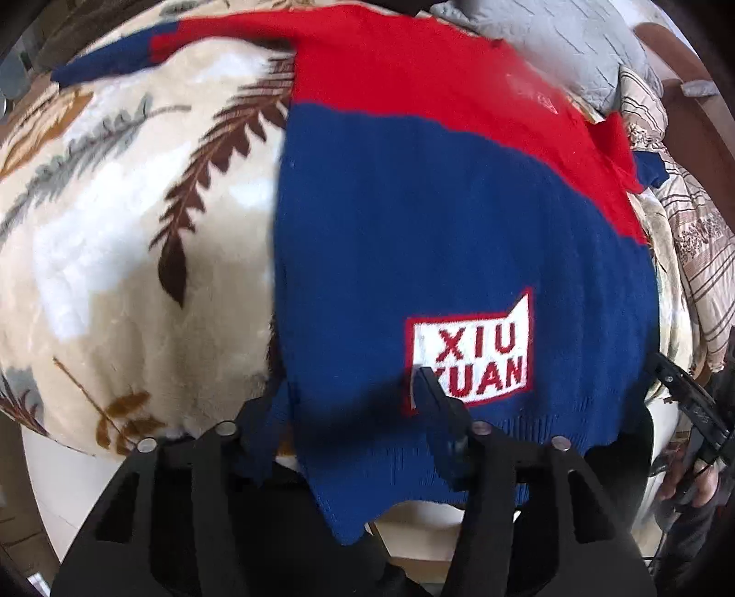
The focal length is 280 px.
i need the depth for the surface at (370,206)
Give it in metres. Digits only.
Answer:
0.127
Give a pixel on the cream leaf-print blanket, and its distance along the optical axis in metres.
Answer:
(115,253), 0.104 metres
